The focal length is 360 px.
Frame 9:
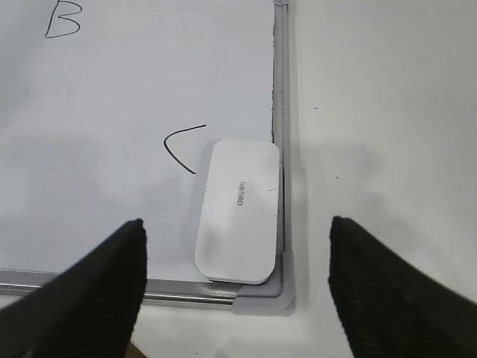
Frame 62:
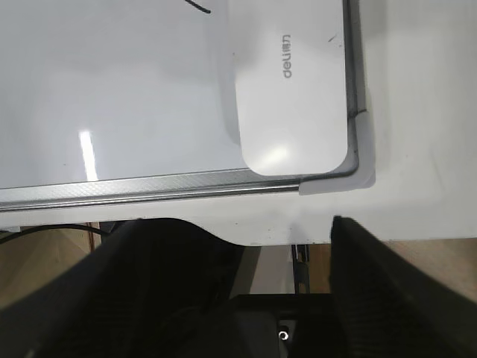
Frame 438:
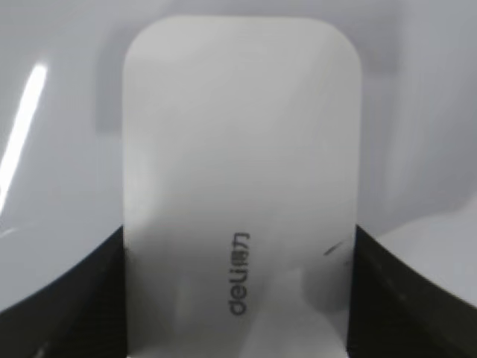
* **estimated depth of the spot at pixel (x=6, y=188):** 13.5 cm
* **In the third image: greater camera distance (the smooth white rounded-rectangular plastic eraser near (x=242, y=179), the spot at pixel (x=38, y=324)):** The smooth white rounded-rectangular plastic eraser near (x=242, y=179)
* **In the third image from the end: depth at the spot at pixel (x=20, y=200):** 33.9 cm
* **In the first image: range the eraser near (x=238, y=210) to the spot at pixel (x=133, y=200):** 10.7 cm
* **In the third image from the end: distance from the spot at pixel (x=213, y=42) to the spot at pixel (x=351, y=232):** 41.5 cm
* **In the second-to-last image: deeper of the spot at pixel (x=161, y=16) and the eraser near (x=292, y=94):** The spot at pixel (x=161, y=16)
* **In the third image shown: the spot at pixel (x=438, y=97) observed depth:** 12.5 cm
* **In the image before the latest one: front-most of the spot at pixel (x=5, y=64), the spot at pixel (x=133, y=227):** The spot at pixel (x=133, y=227)
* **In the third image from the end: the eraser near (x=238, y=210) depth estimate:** 29.3 cm
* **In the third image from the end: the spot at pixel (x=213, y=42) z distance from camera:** 47.3 cm
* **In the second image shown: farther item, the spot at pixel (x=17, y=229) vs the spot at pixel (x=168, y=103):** The spot at pixel (x=17, y=229)
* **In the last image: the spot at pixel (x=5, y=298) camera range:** 14.3 cm
